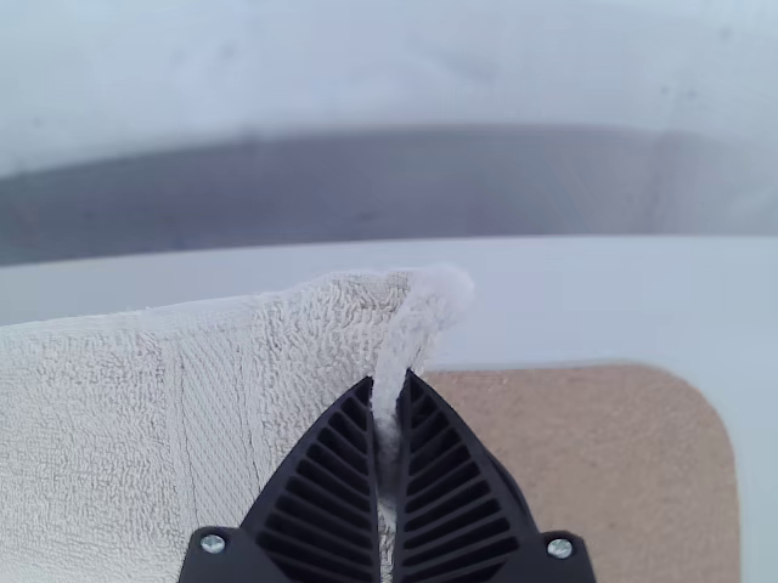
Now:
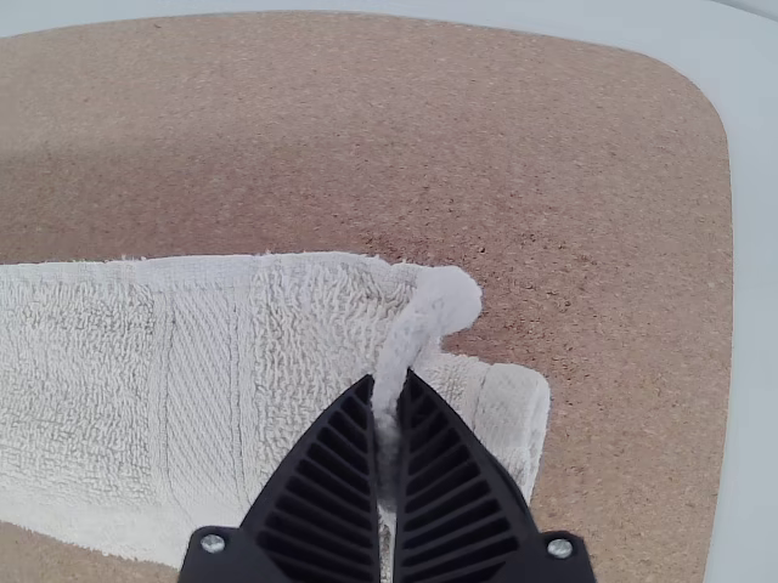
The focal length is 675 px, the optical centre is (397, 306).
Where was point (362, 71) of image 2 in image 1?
hidden
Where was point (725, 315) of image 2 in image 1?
out of view
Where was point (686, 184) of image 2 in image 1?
[698, 524]
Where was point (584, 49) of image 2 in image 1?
[569, 372]
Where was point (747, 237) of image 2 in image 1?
[761, 555]
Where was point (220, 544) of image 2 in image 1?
on the gripper
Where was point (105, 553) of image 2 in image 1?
out of view
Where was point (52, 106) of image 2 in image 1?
out of view
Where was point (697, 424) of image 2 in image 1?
out of view
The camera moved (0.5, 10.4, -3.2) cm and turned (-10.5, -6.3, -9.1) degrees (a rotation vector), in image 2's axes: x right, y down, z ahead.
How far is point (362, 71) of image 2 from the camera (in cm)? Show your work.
Match in image 1: hidden, so can't triangulate
Depth ≈ 26.3 cm
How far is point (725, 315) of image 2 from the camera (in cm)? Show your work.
Match in image 1: out of view, so can't triangulate
Depth ≈ 21.3 cm
